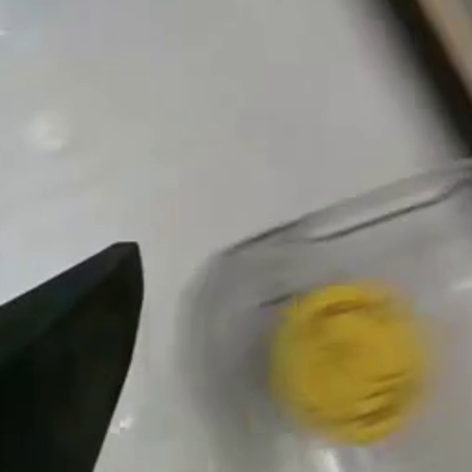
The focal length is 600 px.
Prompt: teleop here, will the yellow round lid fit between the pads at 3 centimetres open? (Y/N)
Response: N.

